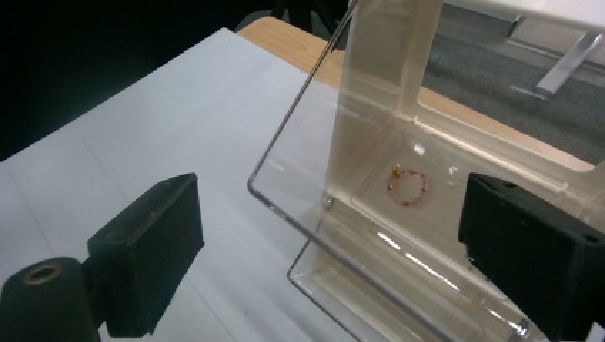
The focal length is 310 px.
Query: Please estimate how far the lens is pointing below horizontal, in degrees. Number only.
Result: 56
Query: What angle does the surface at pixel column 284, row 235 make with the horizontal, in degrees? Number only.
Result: 0
